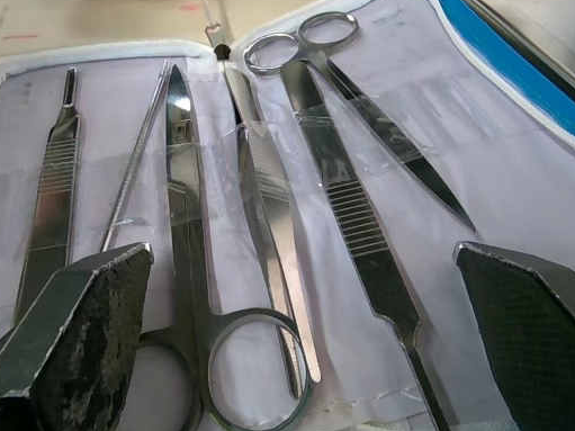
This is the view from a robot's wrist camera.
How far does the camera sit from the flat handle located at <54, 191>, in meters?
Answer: 0.11 m
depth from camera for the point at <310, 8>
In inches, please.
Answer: 7 in
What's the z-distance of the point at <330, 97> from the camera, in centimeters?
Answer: 14 cm
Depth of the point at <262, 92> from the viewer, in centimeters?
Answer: 14 cm
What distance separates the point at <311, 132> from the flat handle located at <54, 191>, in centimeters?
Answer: 7 cm
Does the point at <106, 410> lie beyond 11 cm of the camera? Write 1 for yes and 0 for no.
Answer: 0
